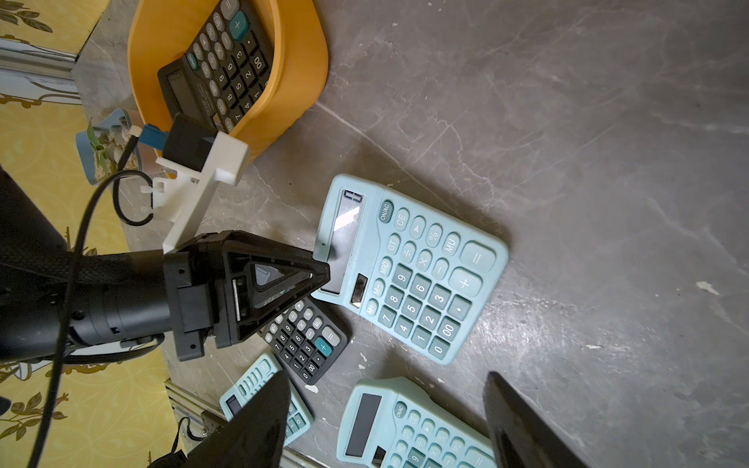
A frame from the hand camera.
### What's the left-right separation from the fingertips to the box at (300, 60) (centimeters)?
6.5cm left, roughly.

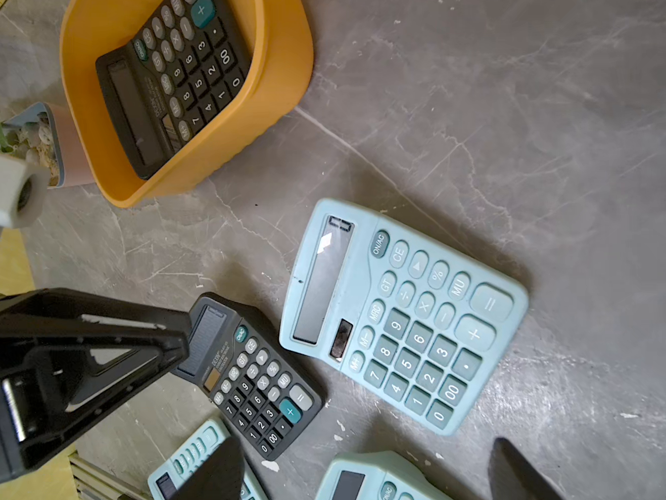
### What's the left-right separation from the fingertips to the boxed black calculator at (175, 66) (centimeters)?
16.8cm left, roughly.

